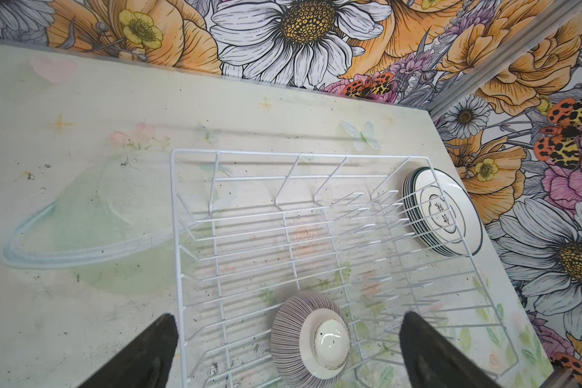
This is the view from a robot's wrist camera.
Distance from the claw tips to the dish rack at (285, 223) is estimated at 30.4 centimetres.
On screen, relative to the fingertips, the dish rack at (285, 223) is higher.
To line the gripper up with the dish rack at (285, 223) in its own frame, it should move 0.3 centimetres to the left and 12.9 centimetres down.
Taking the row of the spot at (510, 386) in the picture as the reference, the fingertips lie above it.
